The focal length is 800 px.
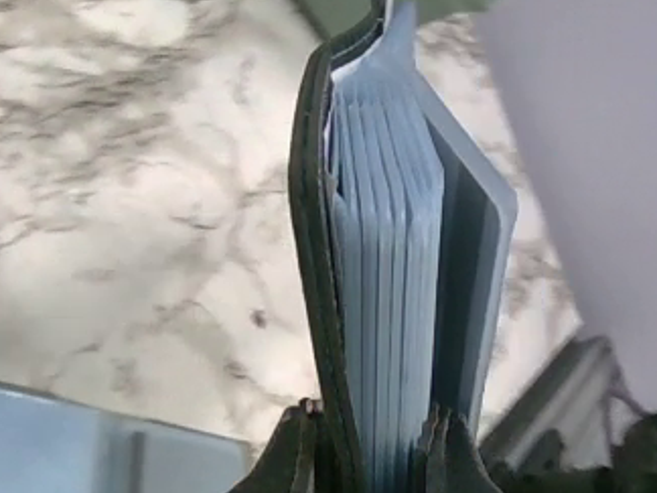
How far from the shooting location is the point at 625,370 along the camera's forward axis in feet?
2.588

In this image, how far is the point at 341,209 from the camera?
0.100 m

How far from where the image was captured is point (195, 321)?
357 mm

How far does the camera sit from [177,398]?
1.100 feet

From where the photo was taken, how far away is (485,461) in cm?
52.8

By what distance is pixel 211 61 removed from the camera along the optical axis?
16.89 inches

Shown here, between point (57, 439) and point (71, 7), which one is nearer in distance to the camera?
point (57, 439)

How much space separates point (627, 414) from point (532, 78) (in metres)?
0.358

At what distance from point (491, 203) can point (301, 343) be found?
0.298 meters

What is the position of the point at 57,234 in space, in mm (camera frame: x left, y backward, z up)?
(102, -316, 4)

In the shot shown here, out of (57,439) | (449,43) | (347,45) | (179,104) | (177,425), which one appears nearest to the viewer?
(347,45)

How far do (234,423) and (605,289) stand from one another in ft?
1.761

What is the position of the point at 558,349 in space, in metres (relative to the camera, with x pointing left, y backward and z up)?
(-0.212, -0.710, -0.095)

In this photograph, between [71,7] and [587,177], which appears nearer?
[71,7]

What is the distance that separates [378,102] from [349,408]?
0.050 m

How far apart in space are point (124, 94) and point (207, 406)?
0.469 ft

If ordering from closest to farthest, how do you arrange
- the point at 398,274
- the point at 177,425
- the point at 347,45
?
1. the point at 398,274
2. the point at 347,45
3. the point at 177,425

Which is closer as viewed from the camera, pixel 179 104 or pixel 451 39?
pixel 179 104

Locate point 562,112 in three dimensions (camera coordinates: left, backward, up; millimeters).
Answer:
(-229, -772, 130)

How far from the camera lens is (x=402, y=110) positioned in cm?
12.7

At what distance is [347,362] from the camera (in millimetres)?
105

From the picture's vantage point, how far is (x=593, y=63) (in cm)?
75.1
